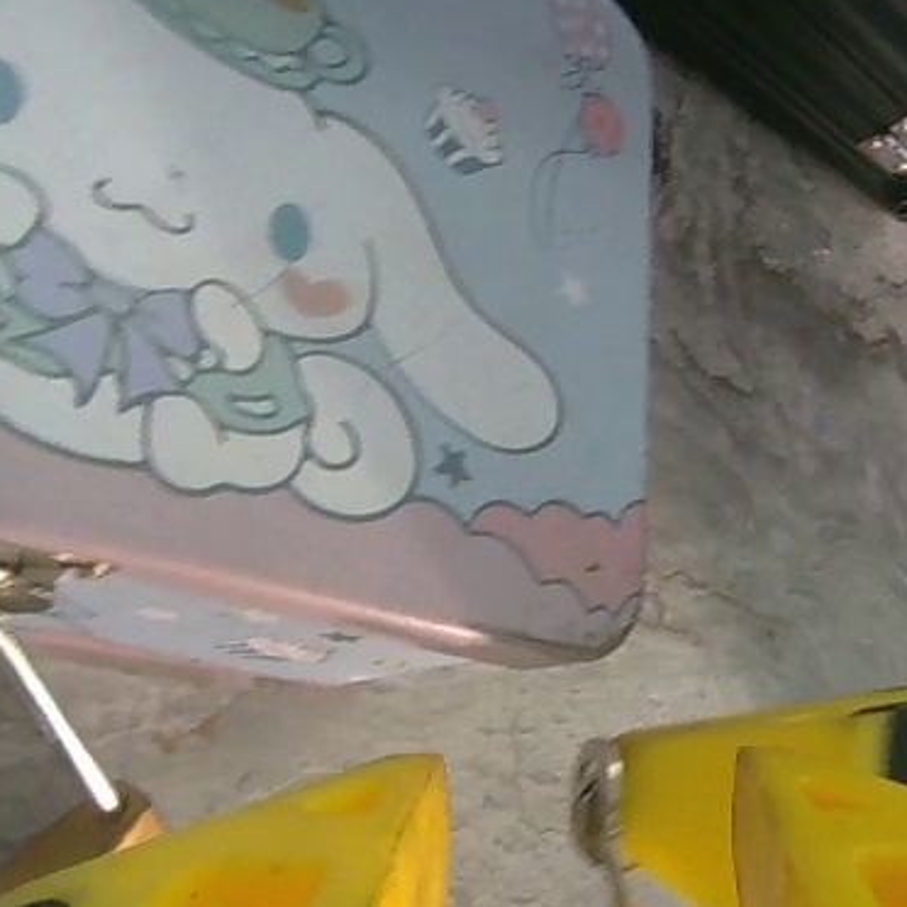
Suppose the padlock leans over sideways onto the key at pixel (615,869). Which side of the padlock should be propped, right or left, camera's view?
right

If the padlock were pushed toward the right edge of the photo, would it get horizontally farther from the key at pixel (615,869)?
no

